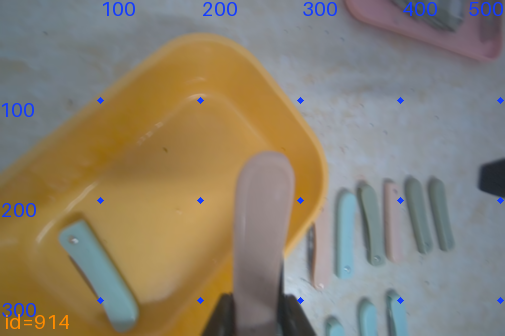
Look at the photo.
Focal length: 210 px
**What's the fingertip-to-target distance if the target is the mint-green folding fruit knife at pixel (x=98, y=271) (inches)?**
About 5.8 inches straight-line.

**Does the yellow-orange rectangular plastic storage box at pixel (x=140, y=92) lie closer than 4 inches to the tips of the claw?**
No.

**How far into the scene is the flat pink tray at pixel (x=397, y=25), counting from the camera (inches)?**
Close to 11.1 inches.

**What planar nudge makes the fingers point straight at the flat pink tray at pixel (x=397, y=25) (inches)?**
It needs 7.9 inches to the right and 5.4 inches up.

